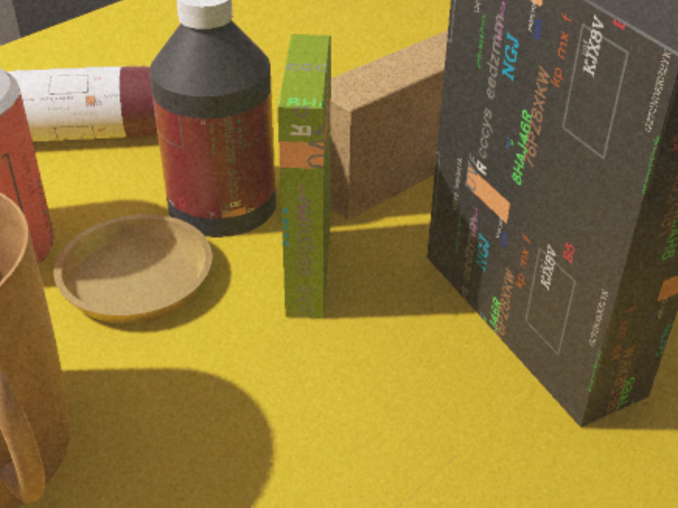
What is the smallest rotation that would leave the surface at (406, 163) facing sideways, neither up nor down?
Roughly 0°.
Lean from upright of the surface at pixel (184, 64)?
Roughly 38°.
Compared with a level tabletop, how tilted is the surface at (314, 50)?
Roughly 0°.
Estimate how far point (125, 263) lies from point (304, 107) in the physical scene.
Roughly 176 mm.
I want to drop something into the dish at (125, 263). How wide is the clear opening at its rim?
Roughly 81 mm.
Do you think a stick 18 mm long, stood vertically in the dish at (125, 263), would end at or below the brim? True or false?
False.
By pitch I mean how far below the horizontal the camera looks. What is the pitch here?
Roughly 40°.
